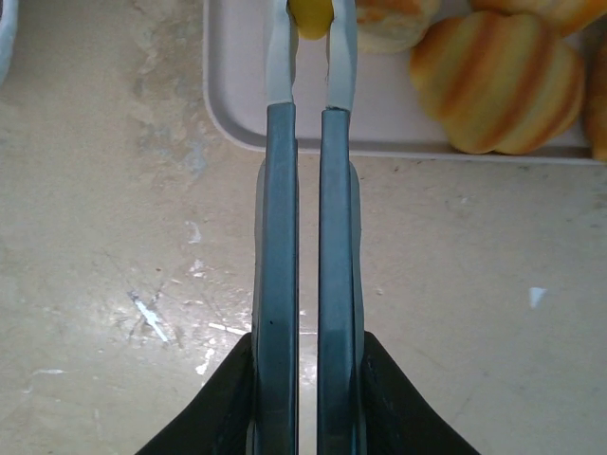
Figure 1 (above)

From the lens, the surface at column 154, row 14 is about 21.3 cm away.
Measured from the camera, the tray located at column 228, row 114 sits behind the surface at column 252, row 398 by 13.4 cm.
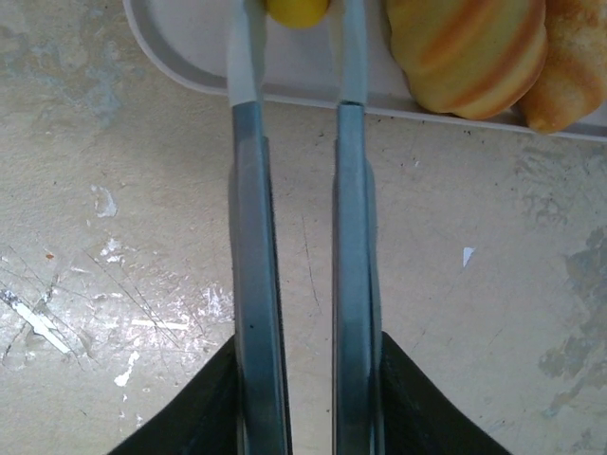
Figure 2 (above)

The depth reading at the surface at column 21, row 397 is 16.7 cm.
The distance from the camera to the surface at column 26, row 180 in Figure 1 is 22.4 cm.
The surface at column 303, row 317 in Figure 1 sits 23.2 cm from the camera.
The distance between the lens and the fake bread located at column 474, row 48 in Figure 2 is 16.2 cm.
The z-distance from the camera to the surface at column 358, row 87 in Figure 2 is 8.8 cm.
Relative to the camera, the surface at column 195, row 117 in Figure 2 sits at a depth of 16.8 cm.
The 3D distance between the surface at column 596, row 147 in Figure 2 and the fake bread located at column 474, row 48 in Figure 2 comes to 17.9 cm.
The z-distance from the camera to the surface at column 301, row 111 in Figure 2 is 18.6 cm.
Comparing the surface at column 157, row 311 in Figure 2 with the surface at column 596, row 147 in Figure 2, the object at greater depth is the surface at column 596, row 147 in Figure 2.
